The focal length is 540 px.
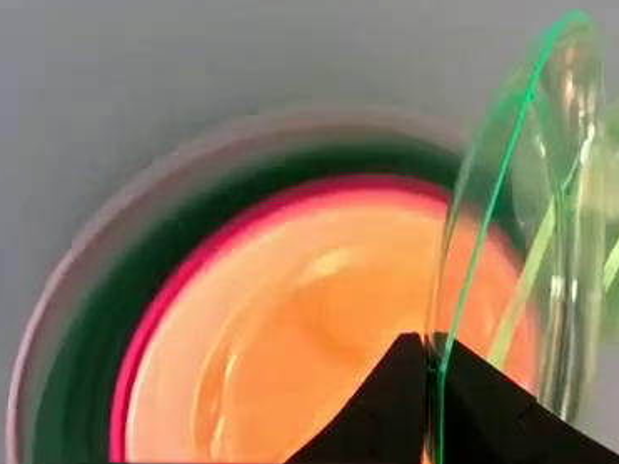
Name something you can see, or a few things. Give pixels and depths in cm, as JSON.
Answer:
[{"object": "glossy translucent orange plate", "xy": [282, 356], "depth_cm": 23.4}]

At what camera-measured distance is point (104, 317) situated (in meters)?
0.215

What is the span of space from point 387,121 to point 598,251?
0.158 m

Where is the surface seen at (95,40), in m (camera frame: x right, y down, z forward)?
(-0.076, -0.069, 0.208)

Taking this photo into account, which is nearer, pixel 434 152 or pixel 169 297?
pixel 169 297

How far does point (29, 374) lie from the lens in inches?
8.76

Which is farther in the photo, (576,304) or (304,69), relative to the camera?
(576,304)

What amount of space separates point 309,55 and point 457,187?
93 mm

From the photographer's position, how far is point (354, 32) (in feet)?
0.775

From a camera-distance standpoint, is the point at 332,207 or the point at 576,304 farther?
the point at 576,304

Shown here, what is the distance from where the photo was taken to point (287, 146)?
9.28 inches

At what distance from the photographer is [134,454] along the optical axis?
0.715ft

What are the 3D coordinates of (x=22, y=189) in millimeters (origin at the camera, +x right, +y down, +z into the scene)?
(-104, -15, 210)

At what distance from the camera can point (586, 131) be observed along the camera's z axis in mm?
286

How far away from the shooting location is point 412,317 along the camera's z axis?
246 mm

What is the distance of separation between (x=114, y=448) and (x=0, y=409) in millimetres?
47

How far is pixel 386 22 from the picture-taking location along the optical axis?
0.240 m

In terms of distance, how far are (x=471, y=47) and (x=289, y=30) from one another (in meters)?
0.089
